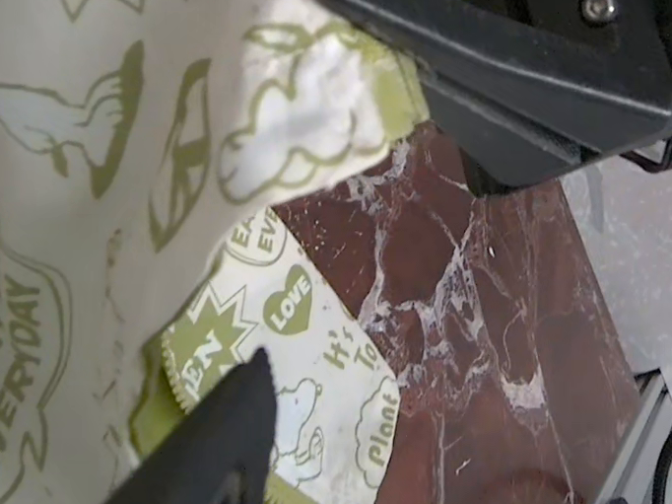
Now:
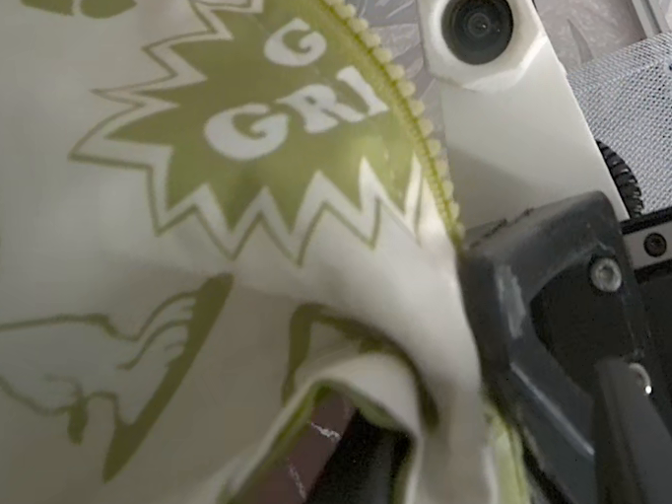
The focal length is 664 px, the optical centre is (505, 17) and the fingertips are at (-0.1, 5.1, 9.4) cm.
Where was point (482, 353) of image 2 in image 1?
out of view
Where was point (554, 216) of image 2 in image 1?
out of view
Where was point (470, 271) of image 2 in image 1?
out of view
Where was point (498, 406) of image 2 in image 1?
[369, 31]
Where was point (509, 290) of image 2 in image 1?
out of view
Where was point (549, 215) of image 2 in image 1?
out of view
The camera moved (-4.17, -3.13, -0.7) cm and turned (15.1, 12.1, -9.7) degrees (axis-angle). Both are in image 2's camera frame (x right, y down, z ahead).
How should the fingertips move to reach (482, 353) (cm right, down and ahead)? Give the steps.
Match in image 1: out of view, so can't triangulate
Depth by eye ≈ 9.5 cm
Right of the camera ≈ -0.3 cm
Down from the camera ≈ 4.5 cm
Offset = (right, down, depth) - fingertips = (-0.3, 4.5, 9.5) - (-0.1, 5.1, 9.4) = (-0.2, -0.6, 0.1) cm
Is that point where the fingertips would close? yes
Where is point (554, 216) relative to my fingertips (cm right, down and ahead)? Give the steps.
Match in image 1: out of view, so can't triangulate
Depth by eye ≈ 14.0 cm
Right of the camera ≈ 1.0 cm
Down from the camera ≈ 3.9 cm
Offset = (right, down, depth) - fingertips = (1.0, 3.9, 14.0) - (-0.1, 5.1, 9.4) = (1.1, -1.2, 4.6) cm
Is that point where the fingertips would close? no
